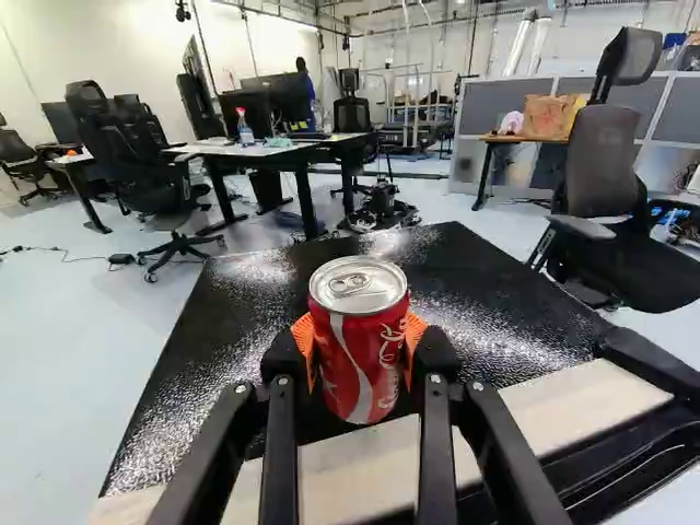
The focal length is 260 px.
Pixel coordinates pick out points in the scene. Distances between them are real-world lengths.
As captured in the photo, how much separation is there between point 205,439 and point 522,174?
360.0 centimetres

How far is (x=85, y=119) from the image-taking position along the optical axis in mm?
1253

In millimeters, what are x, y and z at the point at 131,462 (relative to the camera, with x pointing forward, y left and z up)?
(177, 161, -132)

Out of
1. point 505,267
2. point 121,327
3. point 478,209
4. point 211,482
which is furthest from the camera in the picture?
point 478,209

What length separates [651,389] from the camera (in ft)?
0.681

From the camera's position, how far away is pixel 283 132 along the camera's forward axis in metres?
2.012

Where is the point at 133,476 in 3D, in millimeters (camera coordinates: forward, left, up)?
(170, 153, -136)

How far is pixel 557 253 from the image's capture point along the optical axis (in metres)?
1.096

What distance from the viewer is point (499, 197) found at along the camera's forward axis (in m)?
3.180

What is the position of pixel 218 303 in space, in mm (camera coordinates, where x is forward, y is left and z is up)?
(323, 177, -36)

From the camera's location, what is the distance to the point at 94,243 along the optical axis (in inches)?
99.00

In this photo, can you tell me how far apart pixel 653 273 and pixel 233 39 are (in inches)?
280.59

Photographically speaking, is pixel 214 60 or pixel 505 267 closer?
pixel 505 267

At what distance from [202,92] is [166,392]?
4.369m

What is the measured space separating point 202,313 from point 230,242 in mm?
2324

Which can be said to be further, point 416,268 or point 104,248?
point 104,248

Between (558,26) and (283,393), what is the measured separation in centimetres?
828.2

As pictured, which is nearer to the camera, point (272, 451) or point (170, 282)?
point (272, 451)

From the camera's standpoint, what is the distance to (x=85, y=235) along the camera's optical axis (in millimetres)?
2696

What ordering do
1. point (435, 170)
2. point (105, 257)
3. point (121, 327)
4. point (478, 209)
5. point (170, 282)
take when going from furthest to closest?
point (435, 170) > point (478, 209) > point (105, 257) > point (170, 282) > point (121, 327)

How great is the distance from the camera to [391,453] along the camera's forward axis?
17.9cm

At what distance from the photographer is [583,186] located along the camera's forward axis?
3.446 feet

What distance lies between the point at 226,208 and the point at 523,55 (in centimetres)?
383.7
